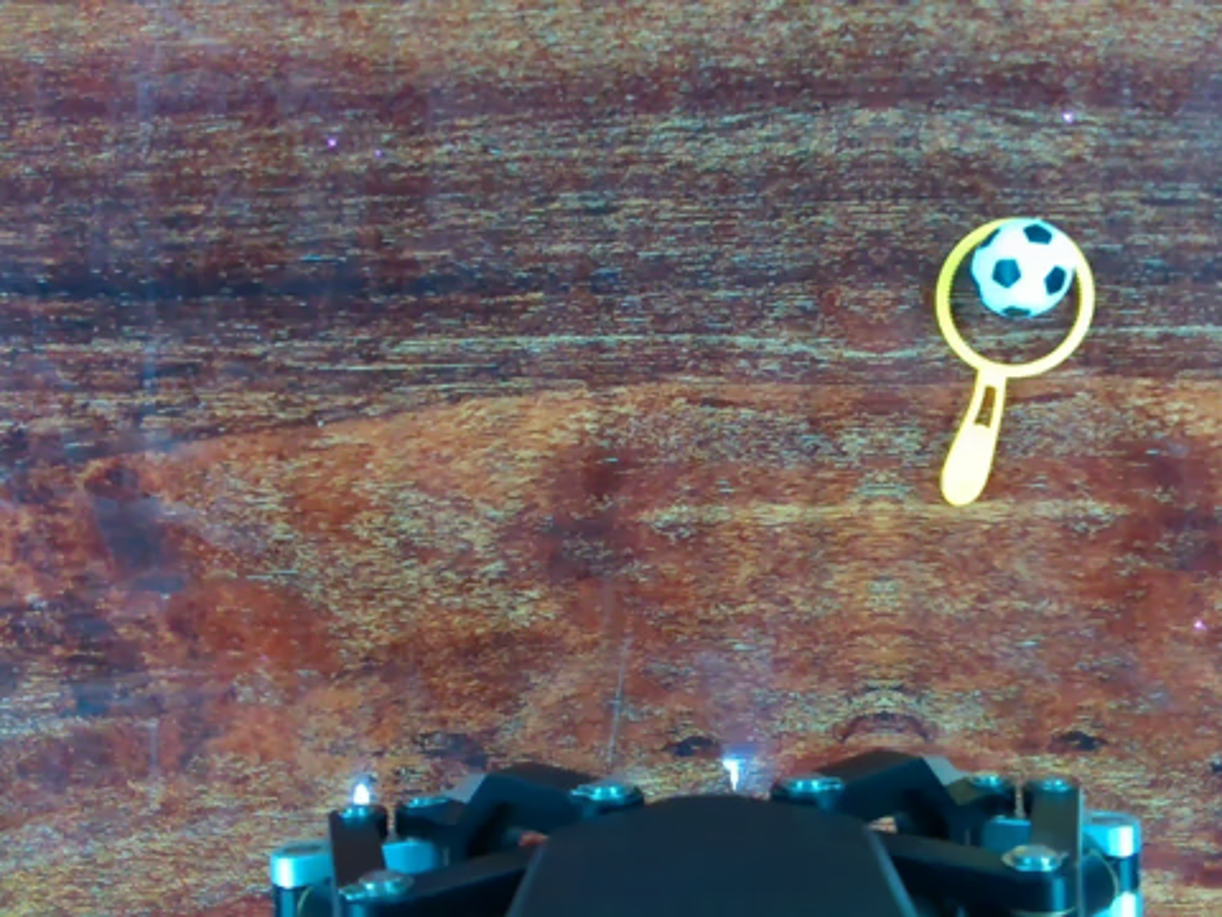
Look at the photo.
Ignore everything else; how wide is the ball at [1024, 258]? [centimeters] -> ~3.5cm.
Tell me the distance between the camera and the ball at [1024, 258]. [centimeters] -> ~40.2cm.
